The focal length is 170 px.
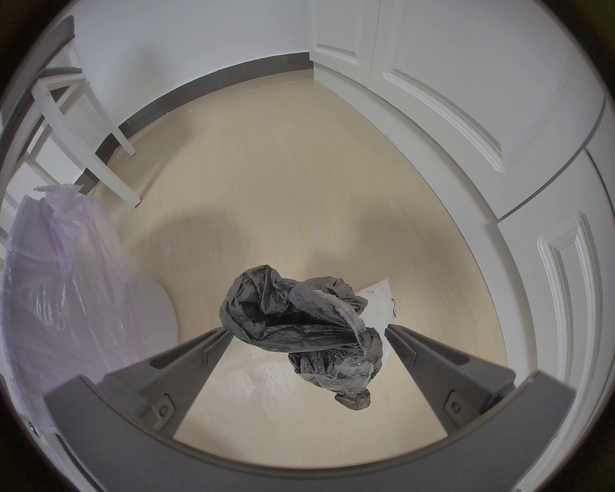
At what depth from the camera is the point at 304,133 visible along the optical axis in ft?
1.110

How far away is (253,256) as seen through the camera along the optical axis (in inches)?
9.25

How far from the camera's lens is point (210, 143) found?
347mm

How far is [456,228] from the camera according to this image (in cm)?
24.3

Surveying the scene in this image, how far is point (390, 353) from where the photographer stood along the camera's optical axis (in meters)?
0.181

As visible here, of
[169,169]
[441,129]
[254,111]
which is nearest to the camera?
[441,129]

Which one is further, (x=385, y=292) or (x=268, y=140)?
(x=268, y=140)

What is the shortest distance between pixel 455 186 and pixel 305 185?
0.267 meters

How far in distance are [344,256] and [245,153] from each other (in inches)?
11.75

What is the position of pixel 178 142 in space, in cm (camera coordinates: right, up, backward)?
(-38.9, 31.9, -37.0)

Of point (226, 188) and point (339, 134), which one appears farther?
point (339, 134)

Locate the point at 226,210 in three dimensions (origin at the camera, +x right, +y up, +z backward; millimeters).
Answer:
(-138, 62, -266)

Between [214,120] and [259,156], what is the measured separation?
0.960 ft

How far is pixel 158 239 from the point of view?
0.823ft

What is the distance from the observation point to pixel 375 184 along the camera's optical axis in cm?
27.8

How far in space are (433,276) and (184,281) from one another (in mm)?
390

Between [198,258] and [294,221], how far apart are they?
0.545 feet

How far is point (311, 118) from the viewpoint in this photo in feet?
1.198

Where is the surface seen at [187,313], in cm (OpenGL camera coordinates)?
(-18.0, -9.9, -20.5)

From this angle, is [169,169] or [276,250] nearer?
[276,250]

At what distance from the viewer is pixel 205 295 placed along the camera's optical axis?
0.215 meters

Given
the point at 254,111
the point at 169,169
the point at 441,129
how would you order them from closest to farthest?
the point at 441,129, the point at 169,169, the point at 254,111

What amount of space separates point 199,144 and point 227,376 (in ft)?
1.685
